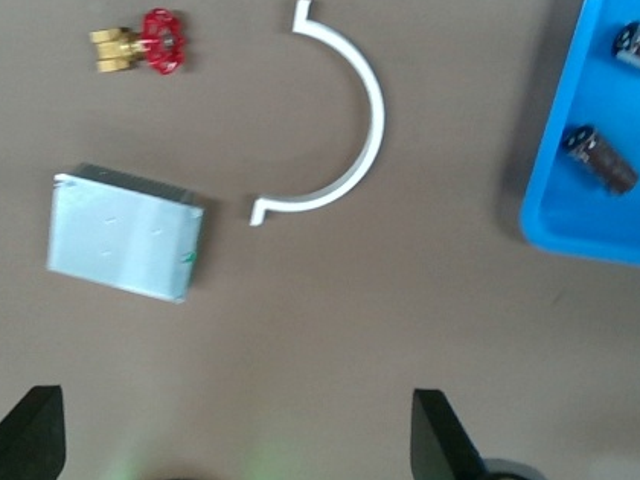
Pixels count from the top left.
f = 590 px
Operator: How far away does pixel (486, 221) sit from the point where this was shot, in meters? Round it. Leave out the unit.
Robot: 0.55
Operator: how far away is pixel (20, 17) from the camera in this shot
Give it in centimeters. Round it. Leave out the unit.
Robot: 47
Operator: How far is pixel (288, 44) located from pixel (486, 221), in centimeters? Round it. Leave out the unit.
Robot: 24
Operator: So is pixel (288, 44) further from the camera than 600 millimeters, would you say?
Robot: no
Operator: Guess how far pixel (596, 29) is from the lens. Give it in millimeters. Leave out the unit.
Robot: 479
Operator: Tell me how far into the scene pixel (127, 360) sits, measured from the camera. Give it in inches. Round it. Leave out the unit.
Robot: 25
